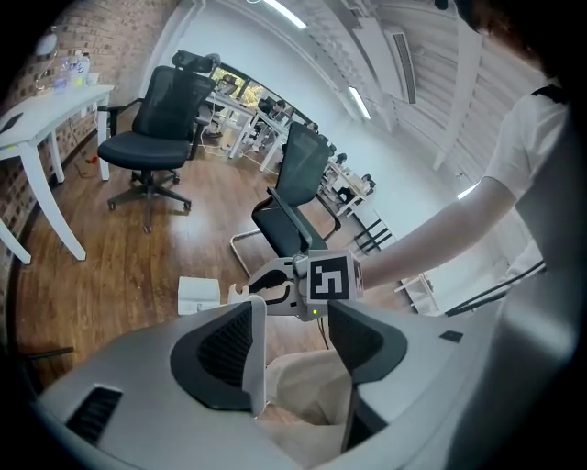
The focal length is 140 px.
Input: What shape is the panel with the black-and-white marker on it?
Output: Roughly square
Input: What is the distance between the camera and pixel column 314, row 340? (in inches)
Output: 36.9 inches.
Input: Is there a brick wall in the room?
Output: Yes, there is a brick wall on the left side.
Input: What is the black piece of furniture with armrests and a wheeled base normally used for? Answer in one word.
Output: Sitting
Input: What is the depth value of the spot at column 198, row 295? (in inches)
Output: 26.6 inches.
